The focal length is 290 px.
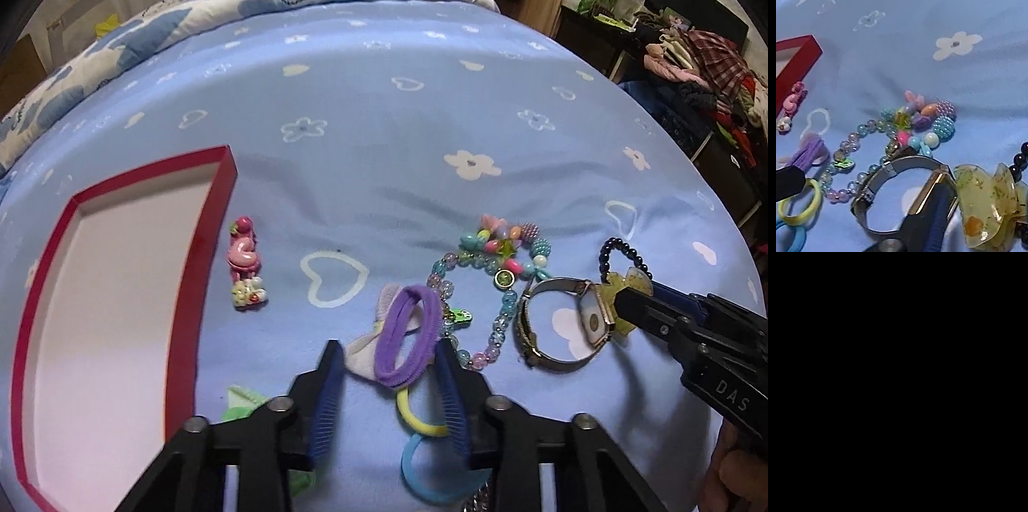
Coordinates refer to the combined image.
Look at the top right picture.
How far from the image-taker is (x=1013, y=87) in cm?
17.8

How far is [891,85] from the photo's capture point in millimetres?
238

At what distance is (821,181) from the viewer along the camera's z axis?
0.202 m

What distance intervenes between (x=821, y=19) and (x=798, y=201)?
30.2cm

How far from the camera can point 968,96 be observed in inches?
7.55

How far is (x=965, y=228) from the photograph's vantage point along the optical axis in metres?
0.114

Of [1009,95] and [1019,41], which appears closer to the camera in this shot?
[1009,95]

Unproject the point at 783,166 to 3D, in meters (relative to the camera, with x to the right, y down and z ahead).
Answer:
(-0.109, 0.036, 0.245)

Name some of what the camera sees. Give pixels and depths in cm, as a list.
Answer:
- yellow hair clip (991, 210): 11.3 cm

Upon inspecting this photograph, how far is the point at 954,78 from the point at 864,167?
0.092m

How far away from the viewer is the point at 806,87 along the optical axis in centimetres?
31.0

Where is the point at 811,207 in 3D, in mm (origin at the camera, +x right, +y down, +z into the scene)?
(-64, 54, 185)

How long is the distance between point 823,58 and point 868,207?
0.711ft

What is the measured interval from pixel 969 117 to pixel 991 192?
0.071m

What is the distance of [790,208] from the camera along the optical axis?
0.674 feet

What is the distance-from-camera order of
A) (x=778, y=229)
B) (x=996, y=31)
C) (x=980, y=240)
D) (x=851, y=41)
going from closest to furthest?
(x=980, y=240), (x=778, y=229), (x=996, y=31), (x=851, y=41)

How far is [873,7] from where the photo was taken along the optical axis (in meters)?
0.354

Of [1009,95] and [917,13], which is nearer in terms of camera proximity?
[1009,95]
